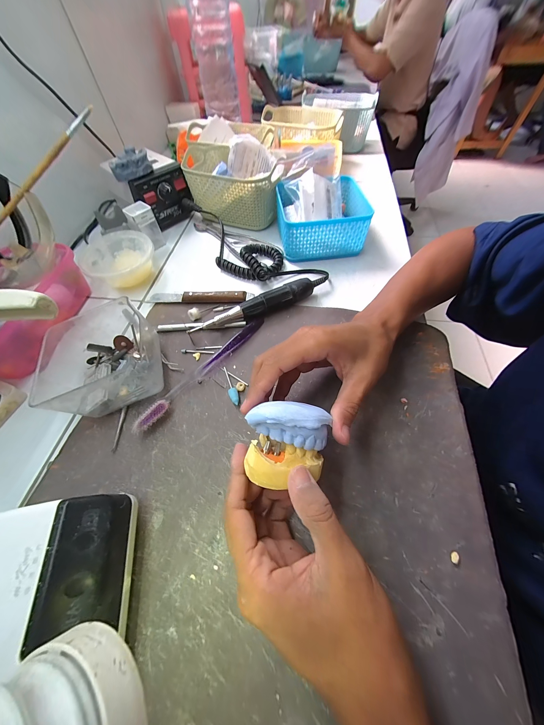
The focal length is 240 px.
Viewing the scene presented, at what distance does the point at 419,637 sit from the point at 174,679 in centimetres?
16.7

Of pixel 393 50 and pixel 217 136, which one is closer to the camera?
pixel 217 136

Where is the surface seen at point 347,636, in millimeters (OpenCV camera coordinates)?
(36, 132, 114)

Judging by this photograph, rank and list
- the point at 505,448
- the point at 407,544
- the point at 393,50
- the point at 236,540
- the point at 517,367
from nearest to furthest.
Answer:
1. the point at 236,540
2. the point at 407,544
3. the point at 505,448
4. the point at 517,367
5. the point at 393,50

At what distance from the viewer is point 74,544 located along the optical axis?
5.84 inches

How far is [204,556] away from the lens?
19.1 centimetres

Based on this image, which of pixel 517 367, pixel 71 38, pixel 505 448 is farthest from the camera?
pixel 71 38

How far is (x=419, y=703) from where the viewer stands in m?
0.107

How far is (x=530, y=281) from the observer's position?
0.244 meters

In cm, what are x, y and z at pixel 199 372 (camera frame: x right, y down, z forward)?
(-8.4, 1.1, 27.3)

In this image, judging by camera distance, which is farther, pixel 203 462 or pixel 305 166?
pixel 305 166

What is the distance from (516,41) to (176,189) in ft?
8.281

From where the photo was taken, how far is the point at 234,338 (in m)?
0.289

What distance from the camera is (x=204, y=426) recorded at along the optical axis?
24.8cm

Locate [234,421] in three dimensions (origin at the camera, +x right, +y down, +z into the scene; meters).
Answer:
(-0.039, 0.062, 0.249)

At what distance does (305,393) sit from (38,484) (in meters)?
0.270

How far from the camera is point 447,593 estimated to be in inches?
6.82

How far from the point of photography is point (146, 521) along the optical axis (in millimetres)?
205

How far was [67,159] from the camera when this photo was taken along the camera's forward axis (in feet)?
1.430

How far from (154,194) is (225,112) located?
1.250ft

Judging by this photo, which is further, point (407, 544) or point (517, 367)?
point (517, 367)

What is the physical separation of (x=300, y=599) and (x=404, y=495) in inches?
5.13

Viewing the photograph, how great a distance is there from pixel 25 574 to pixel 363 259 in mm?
475
